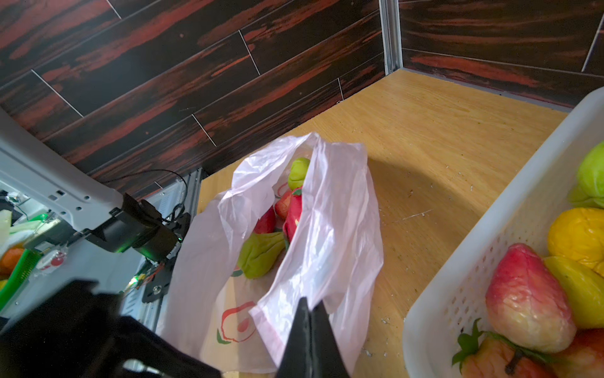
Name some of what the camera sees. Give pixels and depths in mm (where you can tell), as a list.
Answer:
- bag [333,213]
- green pear-shaped fruit [261,252]: 326 mm

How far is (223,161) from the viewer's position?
2.401 ft

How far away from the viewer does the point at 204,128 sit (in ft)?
2.150

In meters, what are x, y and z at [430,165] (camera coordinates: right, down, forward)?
(0.212, -0.034, 0.367)

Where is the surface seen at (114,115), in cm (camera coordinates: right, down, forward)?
(-52.2, -17.9, 56.6)

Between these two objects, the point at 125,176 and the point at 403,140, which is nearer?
the point at 403,140

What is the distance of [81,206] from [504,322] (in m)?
0.541

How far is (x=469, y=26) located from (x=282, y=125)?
0.527 m

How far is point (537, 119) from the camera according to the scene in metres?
0.348

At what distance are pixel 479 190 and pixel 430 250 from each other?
4.67 inches

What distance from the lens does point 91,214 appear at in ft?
1.131

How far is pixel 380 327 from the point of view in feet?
0.790

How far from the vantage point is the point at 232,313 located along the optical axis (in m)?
0.320

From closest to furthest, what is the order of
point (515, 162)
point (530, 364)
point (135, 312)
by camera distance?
point (530, 364) < point (515, 162) < point (135, 312)

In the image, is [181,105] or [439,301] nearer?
[439,301]

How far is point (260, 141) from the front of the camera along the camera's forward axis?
0.735 metres

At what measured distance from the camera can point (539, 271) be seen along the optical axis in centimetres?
15.5

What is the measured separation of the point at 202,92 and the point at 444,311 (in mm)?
691
